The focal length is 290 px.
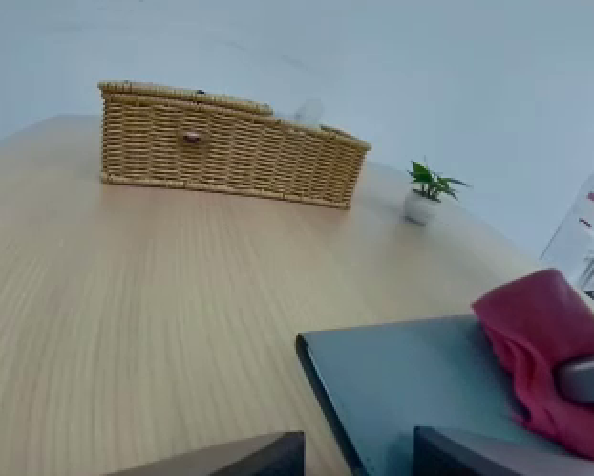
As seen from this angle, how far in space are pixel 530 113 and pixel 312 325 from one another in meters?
1.537

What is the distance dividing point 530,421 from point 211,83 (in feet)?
3.015

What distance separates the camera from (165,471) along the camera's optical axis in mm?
61

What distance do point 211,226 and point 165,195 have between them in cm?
8.0

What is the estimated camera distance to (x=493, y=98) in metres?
0.982

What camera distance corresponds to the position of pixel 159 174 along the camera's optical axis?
31.1 centimetres

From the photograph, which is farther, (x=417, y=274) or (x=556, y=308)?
(x=417, y=274)

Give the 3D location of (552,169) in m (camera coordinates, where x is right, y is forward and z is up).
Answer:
(1.444, 1.268, 0.466)

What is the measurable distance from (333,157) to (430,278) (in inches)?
7.51

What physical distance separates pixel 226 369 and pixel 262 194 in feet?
0.825

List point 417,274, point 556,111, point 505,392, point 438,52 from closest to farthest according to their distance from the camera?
point 505,392, point 417,274, point 438,52, point 556,111

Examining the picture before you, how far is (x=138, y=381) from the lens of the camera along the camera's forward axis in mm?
115

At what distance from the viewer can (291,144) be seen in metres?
0.337

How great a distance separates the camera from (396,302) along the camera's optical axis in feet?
0.712

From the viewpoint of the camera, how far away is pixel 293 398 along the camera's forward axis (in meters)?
0.123

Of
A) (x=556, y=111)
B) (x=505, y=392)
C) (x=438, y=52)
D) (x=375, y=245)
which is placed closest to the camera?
(x=505, y=392)

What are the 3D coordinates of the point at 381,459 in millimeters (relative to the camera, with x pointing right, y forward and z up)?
(31, 90, -89)

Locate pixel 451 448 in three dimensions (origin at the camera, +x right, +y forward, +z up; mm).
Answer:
(44, 62, -62)

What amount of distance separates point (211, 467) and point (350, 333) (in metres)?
0.109

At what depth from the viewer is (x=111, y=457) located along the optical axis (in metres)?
0.083

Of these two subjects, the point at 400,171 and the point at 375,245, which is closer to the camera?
the point at 375,245

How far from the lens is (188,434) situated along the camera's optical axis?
0.099 meters

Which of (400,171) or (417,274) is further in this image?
(400,171)
